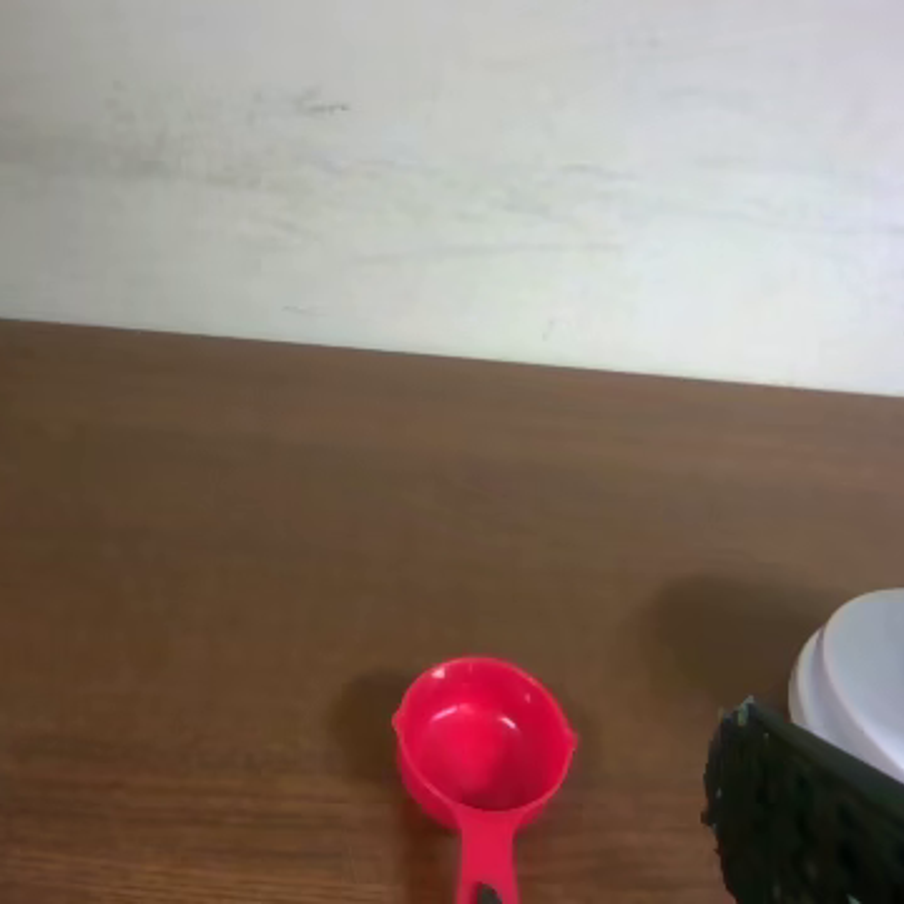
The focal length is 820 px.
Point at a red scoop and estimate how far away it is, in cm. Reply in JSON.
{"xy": [483, 729], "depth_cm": 29.8}
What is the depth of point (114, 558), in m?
0.378
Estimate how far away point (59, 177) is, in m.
0.568
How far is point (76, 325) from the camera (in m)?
0.613
